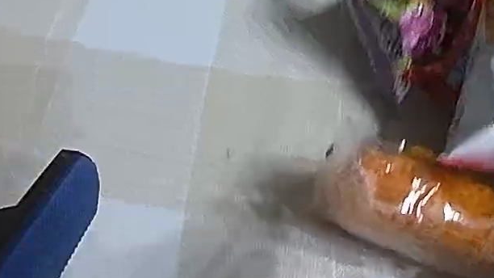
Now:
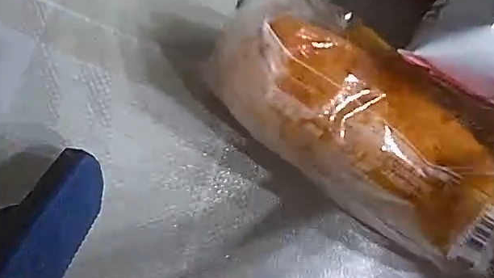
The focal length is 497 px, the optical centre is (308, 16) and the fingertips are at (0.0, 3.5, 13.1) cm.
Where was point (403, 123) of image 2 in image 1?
[454, 199]
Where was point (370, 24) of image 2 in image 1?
[416, 143]
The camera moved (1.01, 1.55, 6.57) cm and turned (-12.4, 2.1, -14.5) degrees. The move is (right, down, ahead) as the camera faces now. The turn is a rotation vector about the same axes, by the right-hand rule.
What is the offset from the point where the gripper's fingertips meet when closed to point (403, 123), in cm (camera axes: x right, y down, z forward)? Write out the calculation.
Match in image 1: (454, 199)
Lens distortion: too large to triangulate
Estimated depth ≈ 12.6 cm
Right of the camera = (x - centre x) * depth / focal length = (403 - 308) * 12.6 / 497 = 2.4 cm
Down from the camera = (y - centre y) * depth / focal length = (123 - 16) * 12.6 / 497 = 2.7 cm
From the fingertips = (right, down, depth) - fingertips = (2.4, 2.7, 12.6) - (0.0, 3.5, 13.1) = (2.4, -0.8, -0.5) cm
Would closing now pinch that exact spot? maybe
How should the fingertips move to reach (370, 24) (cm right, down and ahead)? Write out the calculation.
Match in image 1: (416, 143)
Lens distortion: too large to triangulate
Estimated depth ≈ 18.0 cm
Right of the camera = (x - centre x) * depth / focal length = (370 - 308) * 18.0 / 497 = 2.2 cm
Down from the camera = (y - centre y) * depth / focal length = (24 - 16) * 18.0 / 497 = 0.3 cm
From the fingertips = (right, down, depth) - fingertips = (2.2, 0.3, 18.0) - (0.0, 3.5, 13.1) = (2.2, -3.2, 4.9) cm
Would closing now pinch that exact spot? no
